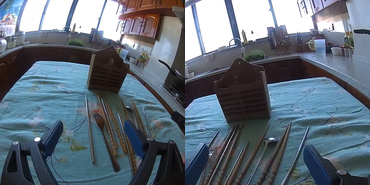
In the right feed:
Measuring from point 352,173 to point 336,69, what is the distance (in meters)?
0.502

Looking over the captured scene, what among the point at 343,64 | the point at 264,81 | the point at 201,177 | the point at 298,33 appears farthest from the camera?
the point at 298,33

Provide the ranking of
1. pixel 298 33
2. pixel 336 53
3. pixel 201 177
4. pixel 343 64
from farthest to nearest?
pixel 298 33
pixel 336 53
pixel 343 64
pixel 201 177

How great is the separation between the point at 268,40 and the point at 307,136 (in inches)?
65.39

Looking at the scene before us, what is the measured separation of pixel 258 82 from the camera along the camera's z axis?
0.320 meters

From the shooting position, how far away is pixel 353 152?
0.192m

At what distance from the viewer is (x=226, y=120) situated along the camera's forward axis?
0.359 metres

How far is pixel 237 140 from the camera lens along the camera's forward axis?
0.921ft

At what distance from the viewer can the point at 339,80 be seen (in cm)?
55.1

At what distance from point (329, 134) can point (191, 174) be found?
10.40 inches

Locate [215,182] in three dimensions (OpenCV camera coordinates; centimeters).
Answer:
(-10.4, 15.8, 16.8)

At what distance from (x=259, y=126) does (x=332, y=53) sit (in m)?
1.184

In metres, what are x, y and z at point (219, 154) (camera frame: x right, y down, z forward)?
(-0.121, 0.131, 0.231)

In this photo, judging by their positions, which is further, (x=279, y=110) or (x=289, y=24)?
(x=289, y=24)

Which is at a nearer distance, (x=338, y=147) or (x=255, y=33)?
(x=338, y=147)

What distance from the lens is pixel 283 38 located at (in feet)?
5.142

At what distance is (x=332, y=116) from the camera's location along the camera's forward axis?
311 millimetres

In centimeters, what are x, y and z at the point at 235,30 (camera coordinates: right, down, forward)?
(-57.8, -95.1, 171.9)

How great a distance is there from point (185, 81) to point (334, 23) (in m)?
1.905

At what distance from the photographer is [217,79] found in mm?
1331

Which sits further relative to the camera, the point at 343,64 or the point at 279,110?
the point at 343,64

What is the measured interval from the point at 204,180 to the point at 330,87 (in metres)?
0.515

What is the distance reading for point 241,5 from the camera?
1.611m
